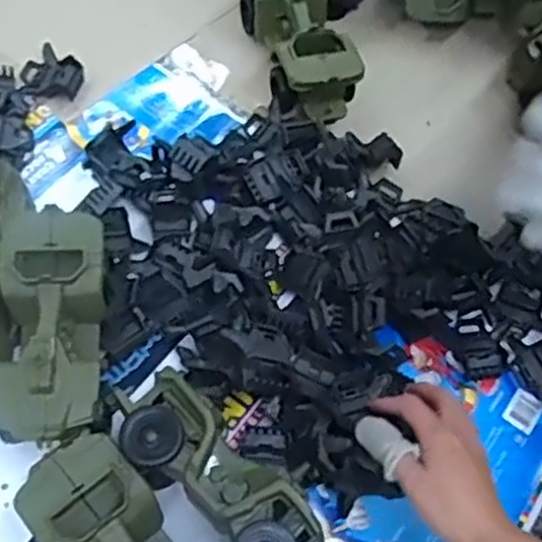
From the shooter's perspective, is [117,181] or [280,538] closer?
[280,538]

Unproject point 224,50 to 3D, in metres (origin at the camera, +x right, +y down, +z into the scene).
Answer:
(-0.049, -0.233, 0.798)

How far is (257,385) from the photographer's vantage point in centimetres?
57.2

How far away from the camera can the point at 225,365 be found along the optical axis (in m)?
0.585

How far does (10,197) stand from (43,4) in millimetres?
314

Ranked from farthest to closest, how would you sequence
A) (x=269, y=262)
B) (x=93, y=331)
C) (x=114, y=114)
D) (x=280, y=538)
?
(x=114, y=114) → (x=269, y=262) → (x=93, y=331) → (x=280, y=538)

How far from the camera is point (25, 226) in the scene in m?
0.573

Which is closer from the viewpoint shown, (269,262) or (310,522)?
(310,522)

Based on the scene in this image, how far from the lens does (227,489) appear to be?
0.525m

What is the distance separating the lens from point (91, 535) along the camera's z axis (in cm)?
48.9

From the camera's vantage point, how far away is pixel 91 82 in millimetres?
759

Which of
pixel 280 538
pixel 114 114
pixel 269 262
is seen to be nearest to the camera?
pixel 280 538

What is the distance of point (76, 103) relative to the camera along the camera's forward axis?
74.1 cm

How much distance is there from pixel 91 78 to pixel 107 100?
3.5 cm

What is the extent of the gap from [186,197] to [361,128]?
0.657ft

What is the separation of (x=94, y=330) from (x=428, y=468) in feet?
0.918

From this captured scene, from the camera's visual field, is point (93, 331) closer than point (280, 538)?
No

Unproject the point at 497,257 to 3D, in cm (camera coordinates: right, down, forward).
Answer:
(20.9, -1.2, 68.2)

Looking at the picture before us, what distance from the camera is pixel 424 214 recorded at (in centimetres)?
70.7

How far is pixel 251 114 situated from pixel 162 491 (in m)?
0.387

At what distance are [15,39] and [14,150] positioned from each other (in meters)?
0.155

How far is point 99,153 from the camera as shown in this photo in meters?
0.658

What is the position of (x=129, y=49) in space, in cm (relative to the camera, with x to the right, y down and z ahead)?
(-14.8, -23.2, 79.1)
